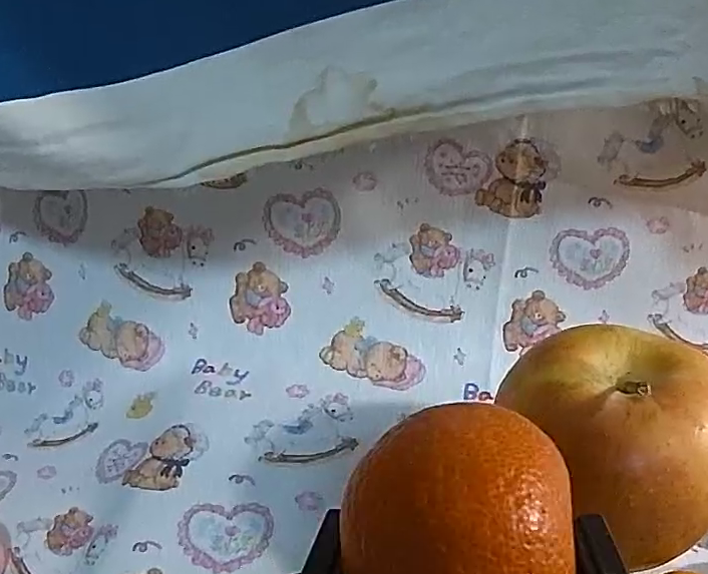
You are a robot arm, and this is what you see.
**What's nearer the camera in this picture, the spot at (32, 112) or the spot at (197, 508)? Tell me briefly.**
The spot at (32, 112), I think.

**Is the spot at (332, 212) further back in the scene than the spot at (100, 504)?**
Yes.

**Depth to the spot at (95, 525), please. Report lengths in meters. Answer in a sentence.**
It's roughly 0.215 meters from the lens.

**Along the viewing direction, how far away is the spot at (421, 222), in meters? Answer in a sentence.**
It's roughly 0.270 meters from the lens.

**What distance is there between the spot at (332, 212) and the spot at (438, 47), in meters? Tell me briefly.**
roughly 0.111 meters

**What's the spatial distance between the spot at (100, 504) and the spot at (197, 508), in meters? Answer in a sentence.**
It comes to 0.046 meters.

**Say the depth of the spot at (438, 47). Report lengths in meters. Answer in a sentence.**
The camera is 0.175 meters from the spot at (438, 47).

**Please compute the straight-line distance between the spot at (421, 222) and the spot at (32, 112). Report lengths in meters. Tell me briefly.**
Around 0.167 meters, point to point.

